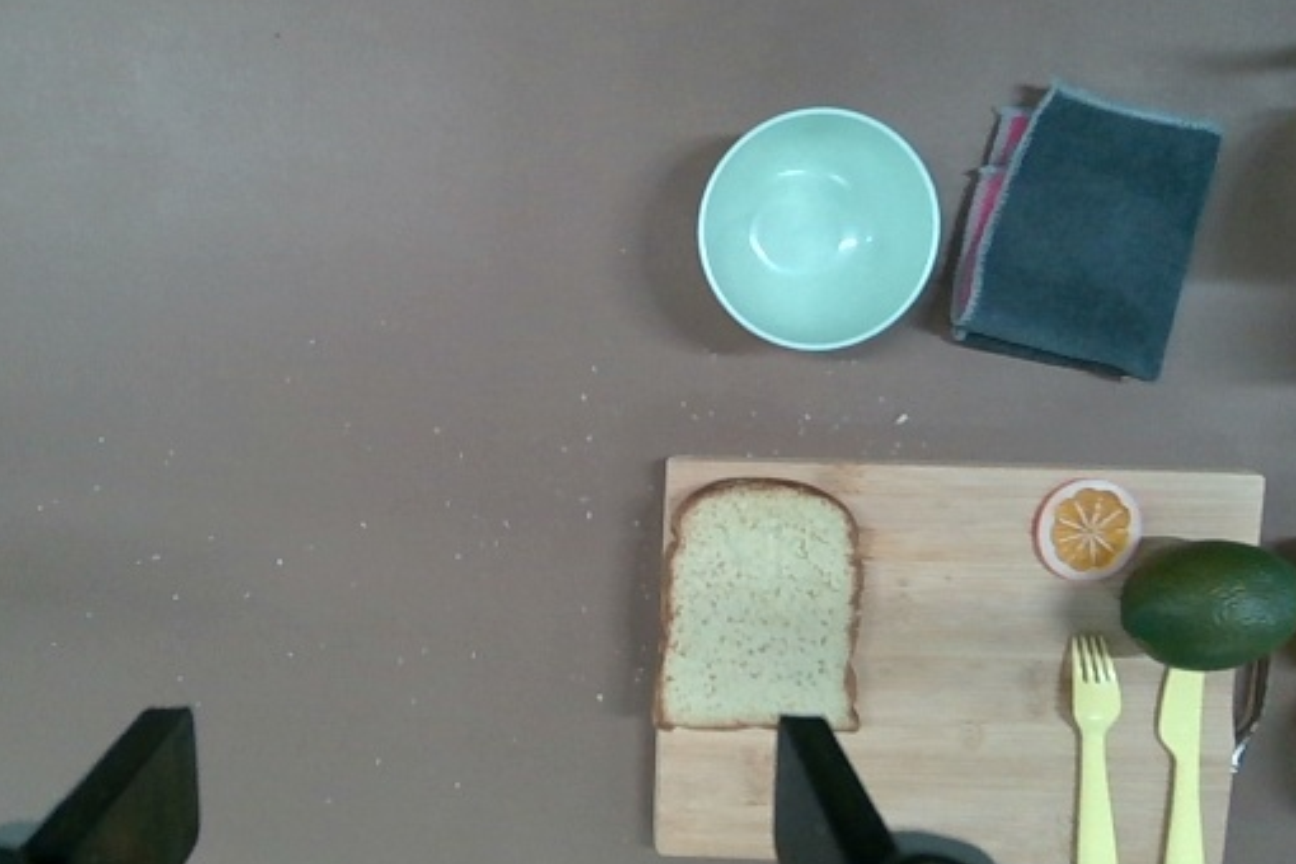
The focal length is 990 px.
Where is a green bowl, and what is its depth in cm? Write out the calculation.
Location: (822, 199)
Edges: (819, 108), (819, 349)
Apparent span = 349 - 108 = 241 px
Actual span ~ 12.1 cm
Depth = focal length * actual span / apparent span = 990 * 12.1 / 241 = 49.7 cm
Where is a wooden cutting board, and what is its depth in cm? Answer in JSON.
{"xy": [964, 750], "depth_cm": 55.8}
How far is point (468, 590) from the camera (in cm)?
57.3
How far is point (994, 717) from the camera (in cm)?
55.5
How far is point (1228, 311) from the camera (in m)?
0.537
